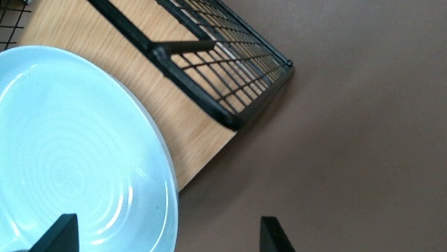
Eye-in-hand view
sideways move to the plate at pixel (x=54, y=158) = 8.8 cm to the left
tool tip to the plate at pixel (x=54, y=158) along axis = 6.2 cm
